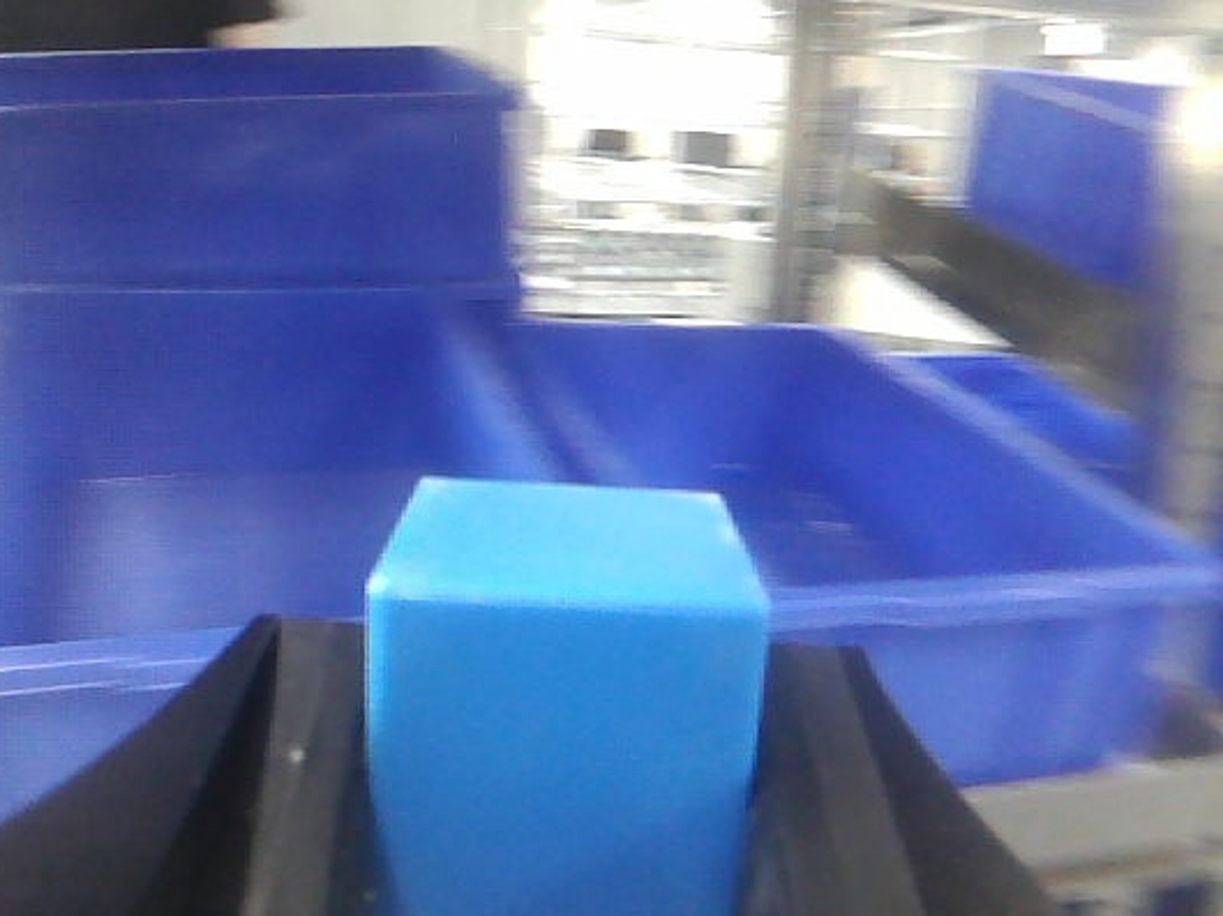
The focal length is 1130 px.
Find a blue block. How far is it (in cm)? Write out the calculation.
Pixel: (564, 681)
Edges: (367, 701), (761, 725)
Apparent size = √((761 - 367)² + (725 - 701)²) = 395 px
Real size ≈ 3.5 cm
Depth = focal length × real size / apparent size = 1130 × 3.5 / 395 = 10.0 cm
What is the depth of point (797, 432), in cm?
100.8
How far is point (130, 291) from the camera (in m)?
0.879
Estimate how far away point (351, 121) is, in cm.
85.3
